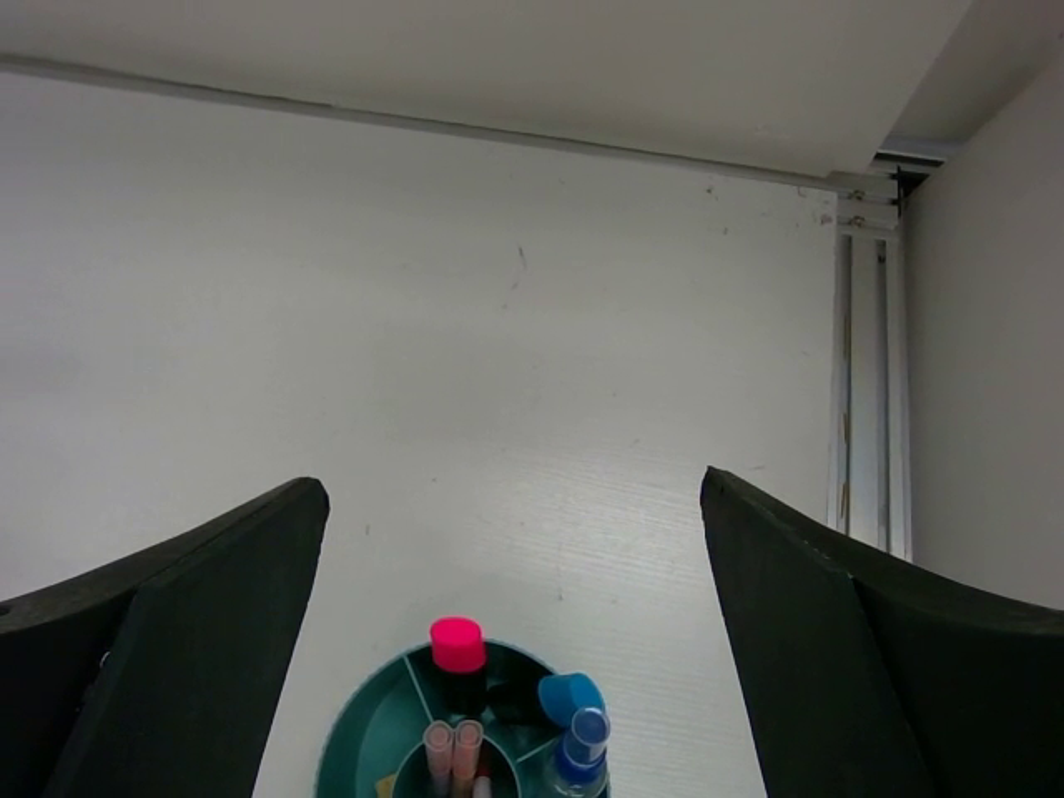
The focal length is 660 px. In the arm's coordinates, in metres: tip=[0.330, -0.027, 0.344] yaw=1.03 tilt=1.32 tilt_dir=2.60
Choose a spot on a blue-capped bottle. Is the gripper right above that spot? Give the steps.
Blue-capped bottle: pixel (574, 772)
Going straight down, the gripper lands at: (533, 641)
Error right in the picture ≈ 0.019 m
Error up in the picture ≈ -0.070 m
Picture right, in the arm's axes = (cos(yaw), sin(yaw)) = (cos(1.03), sin(1.03)) = (0.515, 0.857)
Picture up, in the arm's axes = (-sin(yaw), cos(yaw)) = (-0.857, 0.515)
Move = error right × picture right + error up × picture up = 0.019 × (0.515, 0.857) + (-0.070) × (-0.857, 0.515) = (0.070, -0.020) m
Goal = tip + move = (0.330, -0.027) + (0.070, -0.020) = (0.400, -0.047) m
Length of the move = √(0.070² + (-0.020)²) = 0.073 m
Lined up (within 0.02 m)? 0.073 ≥ 0.02, so no
